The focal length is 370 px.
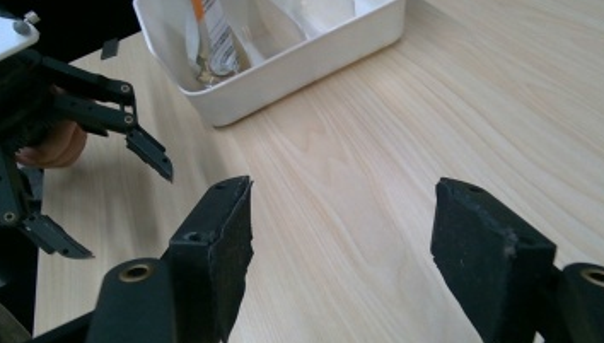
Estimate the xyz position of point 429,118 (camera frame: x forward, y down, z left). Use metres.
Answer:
(0.300, -0.043, -0.103)

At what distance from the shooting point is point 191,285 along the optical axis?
0.071 metres

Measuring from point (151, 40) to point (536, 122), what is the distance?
30.8 cm

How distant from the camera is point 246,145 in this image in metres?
0.331

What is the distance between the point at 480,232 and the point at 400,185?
19.2 cm

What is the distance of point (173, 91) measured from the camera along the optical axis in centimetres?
41.2

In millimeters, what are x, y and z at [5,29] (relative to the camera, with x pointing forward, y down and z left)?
(185, -70, 147)

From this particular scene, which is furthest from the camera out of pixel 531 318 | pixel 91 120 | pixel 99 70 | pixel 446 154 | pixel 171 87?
pixel 99 70

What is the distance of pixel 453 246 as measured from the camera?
0.299 ft

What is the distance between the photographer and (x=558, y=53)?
1.023 ft

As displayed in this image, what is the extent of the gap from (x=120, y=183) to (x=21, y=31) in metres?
0.175

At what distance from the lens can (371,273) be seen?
234 mm

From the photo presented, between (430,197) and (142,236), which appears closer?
(430,197)

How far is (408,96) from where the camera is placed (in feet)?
1.053

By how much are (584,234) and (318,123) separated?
205 millimetres

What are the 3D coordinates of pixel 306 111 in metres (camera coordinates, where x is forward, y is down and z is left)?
(0.339, -0.054, -0.004)

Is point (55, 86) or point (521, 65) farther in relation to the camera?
point (521, 65)

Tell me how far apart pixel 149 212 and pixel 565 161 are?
0.316m

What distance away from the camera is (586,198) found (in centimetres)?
23.0

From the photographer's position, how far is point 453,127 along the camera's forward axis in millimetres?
290

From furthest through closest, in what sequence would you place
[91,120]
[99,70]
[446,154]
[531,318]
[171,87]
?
[99,70] → [171,87] → [446,154] → [91,120] → [531,318]

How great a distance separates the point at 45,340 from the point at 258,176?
0.245m

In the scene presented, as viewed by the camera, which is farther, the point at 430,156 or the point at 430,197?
the point at 430,156
